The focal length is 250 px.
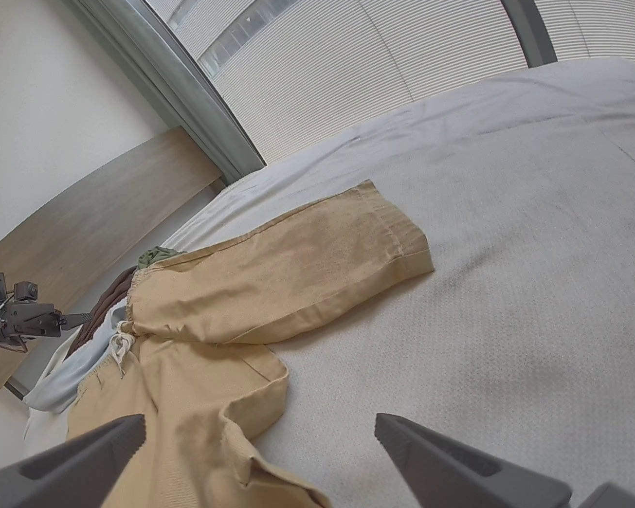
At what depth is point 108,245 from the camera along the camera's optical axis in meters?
0.822

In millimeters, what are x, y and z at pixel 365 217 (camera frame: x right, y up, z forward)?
(51, 39, 273)

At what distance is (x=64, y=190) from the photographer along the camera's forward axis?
27.91 inches

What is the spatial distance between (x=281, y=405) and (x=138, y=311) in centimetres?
25.6

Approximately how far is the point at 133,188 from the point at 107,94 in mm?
641

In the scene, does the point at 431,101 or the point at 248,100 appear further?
the point at 248,100

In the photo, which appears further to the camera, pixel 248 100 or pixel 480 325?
pixel 248 100

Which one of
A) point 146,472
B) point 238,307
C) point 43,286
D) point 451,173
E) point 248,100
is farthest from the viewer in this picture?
point 248,100

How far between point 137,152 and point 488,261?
139.8cm

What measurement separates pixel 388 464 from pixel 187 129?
1.574 metres

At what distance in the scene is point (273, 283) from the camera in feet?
0.882

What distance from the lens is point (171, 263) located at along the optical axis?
17.71 inches

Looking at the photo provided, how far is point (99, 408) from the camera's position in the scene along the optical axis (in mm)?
210

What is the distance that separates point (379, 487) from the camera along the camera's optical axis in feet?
0.263

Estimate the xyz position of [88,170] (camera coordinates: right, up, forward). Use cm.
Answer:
(-101.8, 43.5, 84.5)

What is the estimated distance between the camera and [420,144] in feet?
1.365

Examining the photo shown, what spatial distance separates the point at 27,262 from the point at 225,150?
1.080 meters

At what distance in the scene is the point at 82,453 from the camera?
3.5cm

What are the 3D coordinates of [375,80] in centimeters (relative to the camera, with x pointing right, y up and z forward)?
(26.7, 71.5, 96.8)

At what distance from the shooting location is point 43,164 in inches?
26.35

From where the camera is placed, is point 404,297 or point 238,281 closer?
point 404,297

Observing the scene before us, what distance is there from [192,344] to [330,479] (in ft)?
0.608

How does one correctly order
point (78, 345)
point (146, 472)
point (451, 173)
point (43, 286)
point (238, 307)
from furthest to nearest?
point (43, 286)
point (78, 345)
point (451, 173)
point (238, 307)
point (146, 472)
